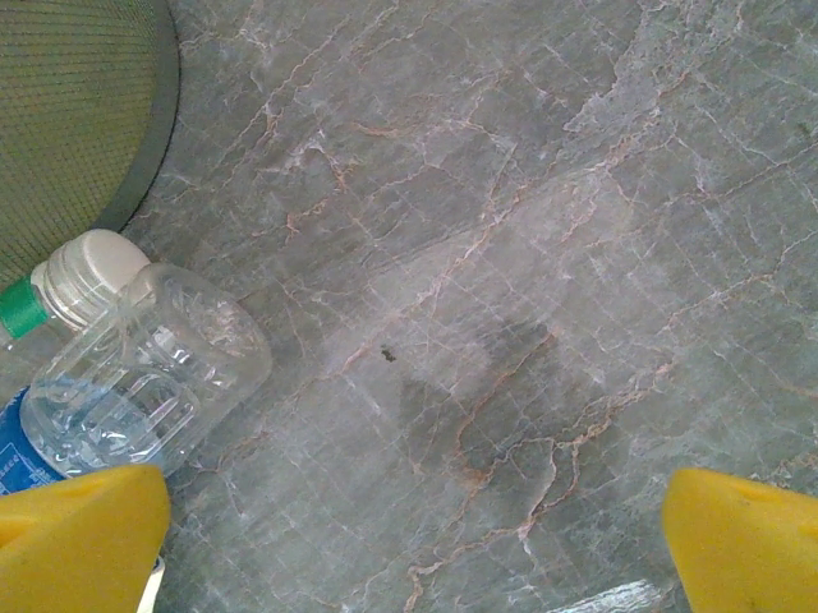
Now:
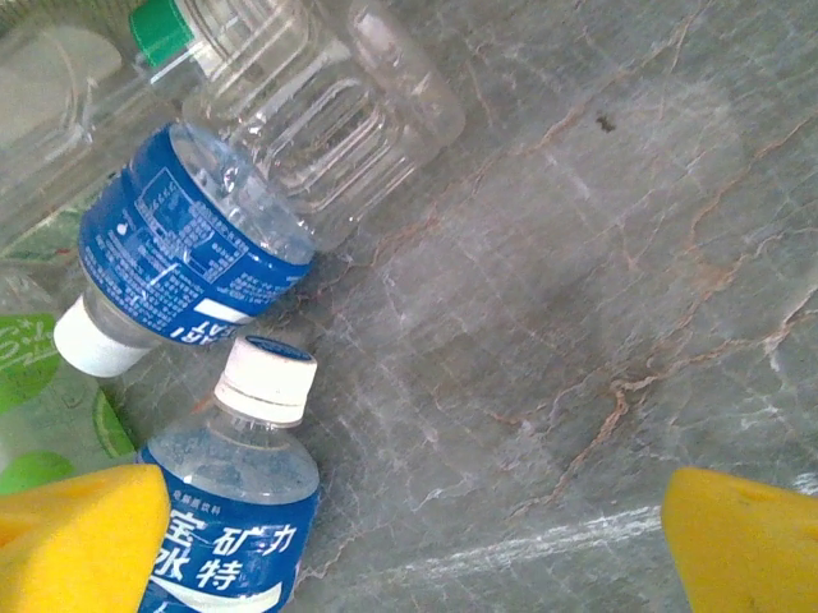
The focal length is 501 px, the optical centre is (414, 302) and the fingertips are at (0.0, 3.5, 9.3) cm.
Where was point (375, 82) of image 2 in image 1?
[172, 375]
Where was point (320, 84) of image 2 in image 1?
[132, 377]
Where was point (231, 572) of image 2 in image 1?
out of view
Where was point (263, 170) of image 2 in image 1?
[94, 438]
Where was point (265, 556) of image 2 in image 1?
out of view
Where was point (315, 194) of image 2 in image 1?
[141, 448]
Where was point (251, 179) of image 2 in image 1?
[85, 443]
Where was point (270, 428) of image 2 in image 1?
out of view
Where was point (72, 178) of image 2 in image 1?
out of view
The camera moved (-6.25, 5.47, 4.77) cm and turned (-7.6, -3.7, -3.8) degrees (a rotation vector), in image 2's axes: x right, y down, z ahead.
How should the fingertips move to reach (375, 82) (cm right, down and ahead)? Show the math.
Same point in image 1: (172, 375)
Lens distortion: small
Corrected for the turn = (172, 375) rotated by (7.6, 3.7, 3.8) degrees = (211, 292)
Parallax in y = 292 - 82 = 210 px
Pixels from centre = 292 - 302 = -10 px
Depth = (focal length * move down - pixels from centre * move ahead) / parallax = (501 * 5.47 - (-10) * 4.77) / 210 = (2740.47 - (-47.7)) / 210 = 2788.17 / 210 = 13.3 cm
Right of the camera = (x - centre x) * depth / focal length = (375 - 414) * 13.3 / 501 = -1.0 cm
Down from the camera = (y - centre y) * depth / focal length = (82 - 302) * 13.3 / 501 = -5.8 cm
Offset = (right, down, depth) - fingertips = (-1.0, -5.8, 13.3) - (0.0, 3.5, 9.3) = (-1.0, -9.3, 4.0) cm
Between the fingers? no
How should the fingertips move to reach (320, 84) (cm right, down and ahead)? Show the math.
Same point in image 1: (132, 377)
Lens distortion: small
Corrected for the turn = (132, 377) rotated by (7.6, 3.7, 3.8) degrees = (173, 292)
Parallax in y = 292 - 84 = 208 px
Pixels from centre = 292 - 302 = -10 px
Depth = (focal length * move down - pixels from centre * move ahead) / parallax = (501 * 5.47 - (-10) * 4.77) / 208 = (2740.47 - (-47.7)) / 208 = 2788.17 / 208 = 13.4 cm
Right of the camera = (x - centre x) * depth / focal length = (320 - 414) * 13.4 / 501 = -2.5 cm
Down from the camera = (y - centre y) * depth / focal length = (84 - 302) * 13.4 / 501 = -5.8 cm
Offset = (right, down, depth) - fingertips = (-2.5, -5.8, 13.4) - (0.0, 3.5, 9.3) = (-2.5, -9.3, 4.1) cm
Between the fingers? no
